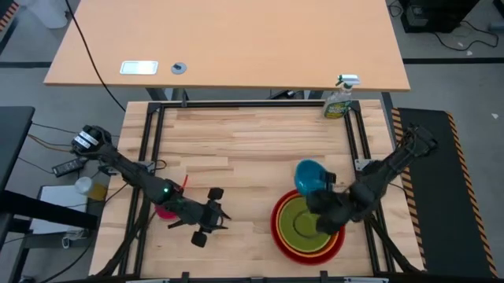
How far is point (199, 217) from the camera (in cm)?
74.2
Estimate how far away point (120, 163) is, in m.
0.672
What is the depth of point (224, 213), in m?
0.820
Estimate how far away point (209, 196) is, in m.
0.818
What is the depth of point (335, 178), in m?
0.783
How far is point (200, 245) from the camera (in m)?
0.743
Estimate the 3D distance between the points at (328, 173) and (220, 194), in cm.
34.8
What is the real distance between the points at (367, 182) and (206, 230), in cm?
48.2
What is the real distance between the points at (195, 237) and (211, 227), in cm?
5.4
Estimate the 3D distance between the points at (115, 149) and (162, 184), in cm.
15.6
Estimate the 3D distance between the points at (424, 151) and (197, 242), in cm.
66.2
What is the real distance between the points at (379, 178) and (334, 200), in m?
0.143
